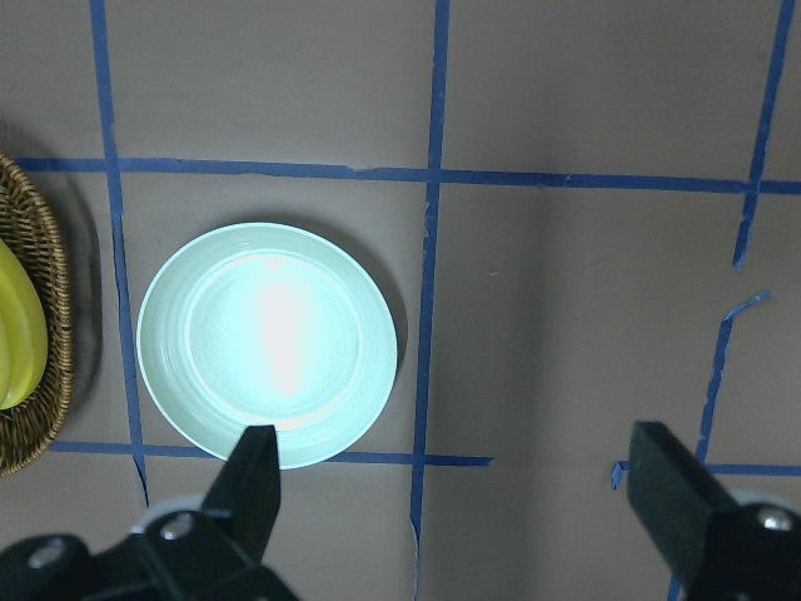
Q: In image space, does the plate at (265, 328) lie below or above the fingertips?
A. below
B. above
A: B
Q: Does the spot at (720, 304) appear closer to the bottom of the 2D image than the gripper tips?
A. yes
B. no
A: B
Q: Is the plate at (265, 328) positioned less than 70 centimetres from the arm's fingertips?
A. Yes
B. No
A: A
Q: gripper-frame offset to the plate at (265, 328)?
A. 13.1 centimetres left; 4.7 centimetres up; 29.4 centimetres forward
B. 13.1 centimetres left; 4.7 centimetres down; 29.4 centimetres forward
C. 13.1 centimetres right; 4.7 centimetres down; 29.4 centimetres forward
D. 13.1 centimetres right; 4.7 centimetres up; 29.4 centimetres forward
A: B
